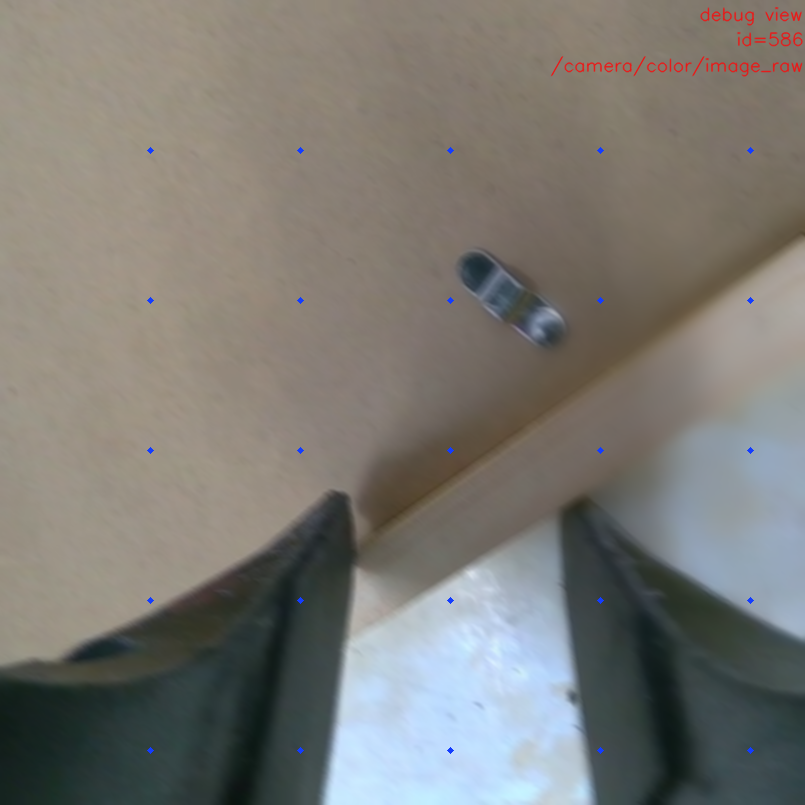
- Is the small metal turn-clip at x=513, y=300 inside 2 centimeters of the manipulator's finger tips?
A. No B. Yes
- A
